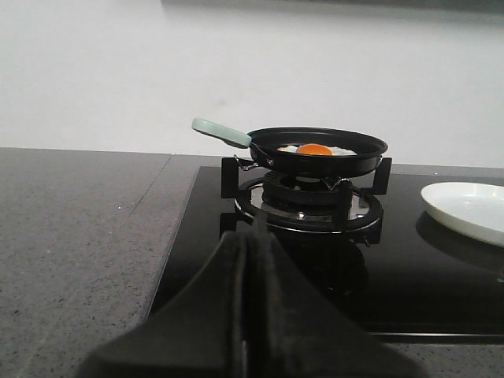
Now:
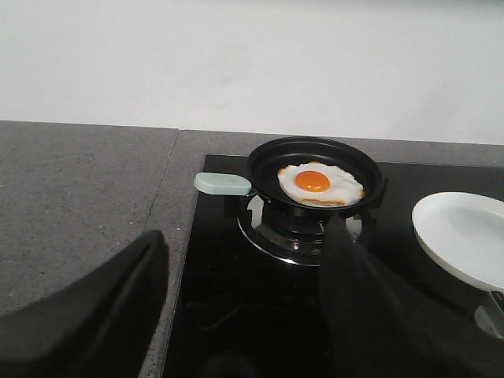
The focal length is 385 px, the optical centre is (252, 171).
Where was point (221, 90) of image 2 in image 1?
[216, 112]
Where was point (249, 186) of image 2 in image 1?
[249, 138]
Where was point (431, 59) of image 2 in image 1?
[416, 80]
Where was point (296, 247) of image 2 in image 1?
[301, 218]
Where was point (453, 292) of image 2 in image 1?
[480, 254]
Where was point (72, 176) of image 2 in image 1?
[57, 179]
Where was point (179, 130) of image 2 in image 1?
[173, 154]
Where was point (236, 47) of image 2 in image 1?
[231, 69]
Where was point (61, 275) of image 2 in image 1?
[36, 241]
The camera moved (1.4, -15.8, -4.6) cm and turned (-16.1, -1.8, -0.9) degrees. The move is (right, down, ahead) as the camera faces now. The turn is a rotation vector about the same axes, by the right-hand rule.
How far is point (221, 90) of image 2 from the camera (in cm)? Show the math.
Match in image 1: (216, 112)
Lens distortion: small
With the camera's turn undone = (216, 112) rotated by (16.1, 1.8, 0.9) degrees = (228, -7)
Parallax in y = -7 - 90 = -97 px
Pixels from centre = -7 - 171 = -178 px
Depth = (focal length × move down - pixels from centre × move ahead) / parallax = (385 × (-15.8) - (-178) × (-4.6)) / (-97) = (-6083 - 818.8) / (-97) = -6901.8 / (-97) = 71.2 cm
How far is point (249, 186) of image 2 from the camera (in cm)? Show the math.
Match in image 1: (249, 138)
Lens distortion: small
With the camera's turn undone = (249, 138) rotated by (16.1, 1.8, 0.9) degrees = (263, 23)
Parallax in y = 23 - 186 = -163 px
Pixels from centre = 23 - 171 = -148 px
Depth = (focal length × move down - pixels from centre × move ahead) / parallax = (385 × (-15.8) - (-148) × (-4.6)) / (-163) = (-6083 - 680.8) / (-163) = -6763.8 / (-163) = 41.5 cm
